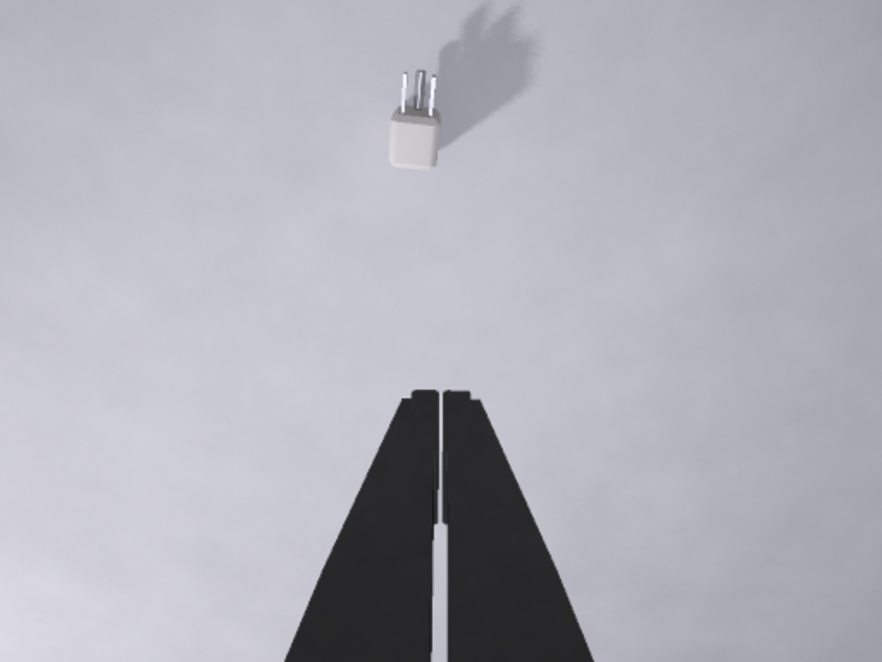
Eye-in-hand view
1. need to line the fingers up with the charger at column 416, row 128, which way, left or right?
left
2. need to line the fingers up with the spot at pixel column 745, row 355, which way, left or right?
right
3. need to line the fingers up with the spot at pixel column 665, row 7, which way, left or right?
right
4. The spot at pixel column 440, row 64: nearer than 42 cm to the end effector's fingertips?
yes
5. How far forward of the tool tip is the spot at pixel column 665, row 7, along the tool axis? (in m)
0.216 m
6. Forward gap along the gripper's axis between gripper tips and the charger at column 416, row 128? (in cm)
19.0 cm
